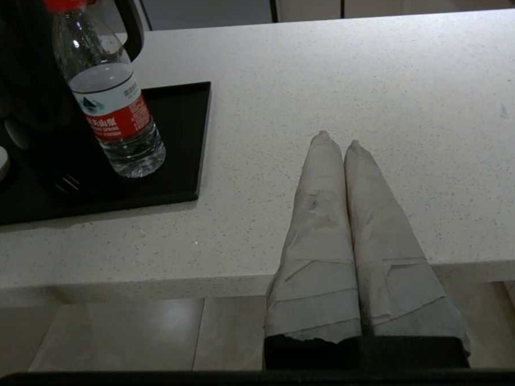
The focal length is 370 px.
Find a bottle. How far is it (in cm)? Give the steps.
Pixel: (94, 62)
Opposite edges: (71, 90), (130, 61)
Size in pixels = √((130 - 71)² + (90 - 61)²) = 66 px
True size ≈ 6.4 cm
Depth = focal length · true size / size in pixels = 370 · 6.4 / 66 = 35.9 cm
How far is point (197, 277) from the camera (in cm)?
34.9
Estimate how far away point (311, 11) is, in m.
1.866
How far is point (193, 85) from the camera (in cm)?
57.7
